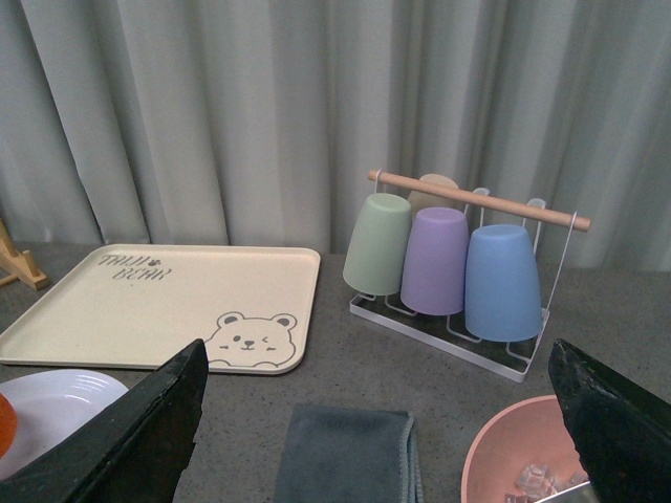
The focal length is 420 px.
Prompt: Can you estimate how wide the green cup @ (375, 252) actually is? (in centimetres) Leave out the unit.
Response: 6.6

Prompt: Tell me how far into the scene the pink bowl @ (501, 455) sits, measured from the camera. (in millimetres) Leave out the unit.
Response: 305

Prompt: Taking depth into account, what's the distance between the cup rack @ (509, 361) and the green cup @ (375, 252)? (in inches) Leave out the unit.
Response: 7.6

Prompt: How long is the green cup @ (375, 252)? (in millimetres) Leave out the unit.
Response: 121

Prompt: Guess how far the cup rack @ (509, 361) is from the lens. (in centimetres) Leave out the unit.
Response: 46.7

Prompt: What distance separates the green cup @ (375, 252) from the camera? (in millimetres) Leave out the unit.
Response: 480

